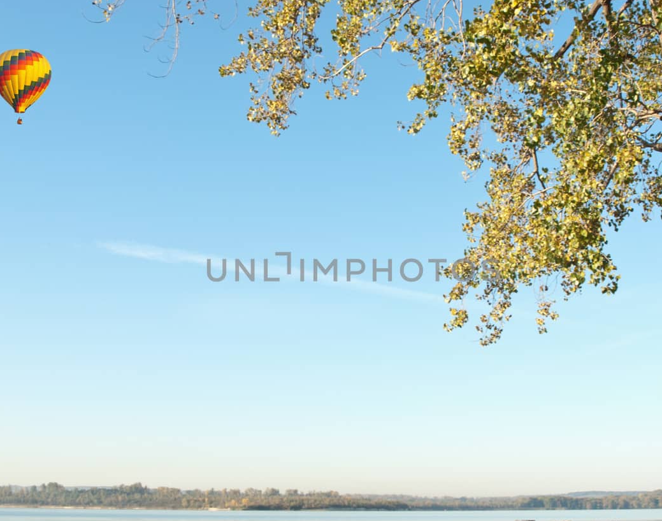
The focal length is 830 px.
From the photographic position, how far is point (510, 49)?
10788 mm

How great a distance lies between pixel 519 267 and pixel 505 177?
1815 millimetres

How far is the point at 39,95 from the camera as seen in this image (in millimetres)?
32903

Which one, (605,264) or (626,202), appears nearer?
(605,264)

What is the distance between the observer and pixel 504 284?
1401 cm

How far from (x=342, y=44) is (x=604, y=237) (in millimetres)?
5037

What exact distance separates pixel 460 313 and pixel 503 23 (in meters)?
5.24

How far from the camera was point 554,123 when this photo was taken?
11567 mm

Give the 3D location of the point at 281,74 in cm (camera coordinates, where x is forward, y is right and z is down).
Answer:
(1334, -79, -299)

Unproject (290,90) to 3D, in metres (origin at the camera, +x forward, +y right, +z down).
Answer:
(13.44, -0.64, -2.74)

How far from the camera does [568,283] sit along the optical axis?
46.3 ft

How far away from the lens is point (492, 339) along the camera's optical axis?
14.5m

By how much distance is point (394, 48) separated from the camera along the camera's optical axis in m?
12.8

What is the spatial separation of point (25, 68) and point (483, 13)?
24.6 meters

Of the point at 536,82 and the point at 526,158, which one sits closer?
the point at 536,82

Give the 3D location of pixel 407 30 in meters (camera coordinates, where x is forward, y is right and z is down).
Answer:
(12.89, 1.19, -3.58)

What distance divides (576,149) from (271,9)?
522cm

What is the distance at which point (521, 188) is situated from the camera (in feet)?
45.1

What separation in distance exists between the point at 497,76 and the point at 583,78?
1746 millimetres

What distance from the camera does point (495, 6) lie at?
34.5 ft

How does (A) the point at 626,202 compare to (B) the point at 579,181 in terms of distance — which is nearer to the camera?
(B) the point at 579,181
